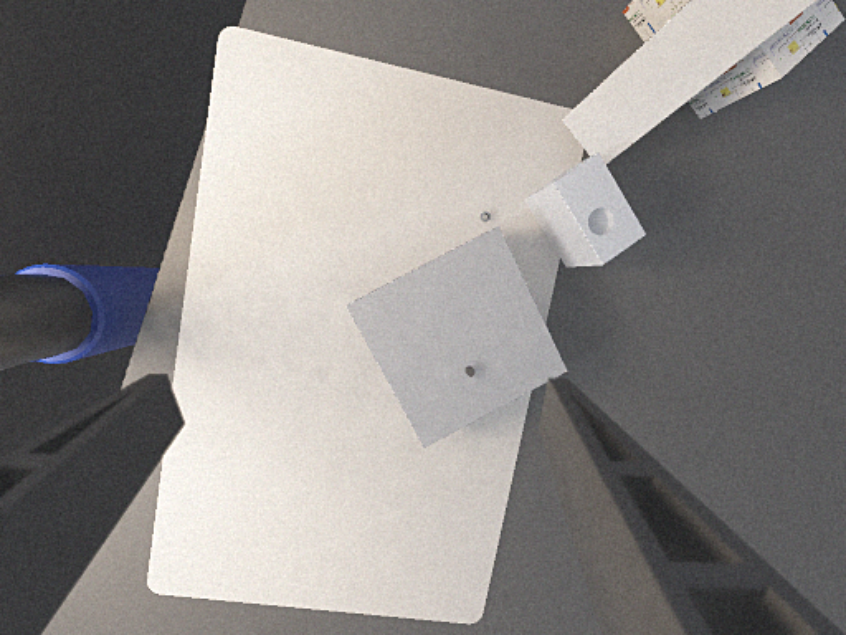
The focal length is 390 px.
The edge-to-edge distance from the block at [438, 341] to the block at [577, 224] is 0.052 metres.
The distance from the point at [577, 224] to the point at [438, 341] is 0.154 metres.
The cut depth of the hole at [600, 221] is 0.008 metres.
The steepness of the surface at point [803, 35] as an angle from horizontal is 0°.
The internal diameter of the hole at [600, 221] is 0.023 metres.
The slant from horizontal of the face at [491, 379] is 0°.
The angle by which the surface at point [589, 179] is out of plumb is 90°.
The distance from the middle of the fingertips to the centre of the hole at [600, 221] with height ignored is 0.202 metres.
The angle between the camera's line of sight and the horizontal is 82°.
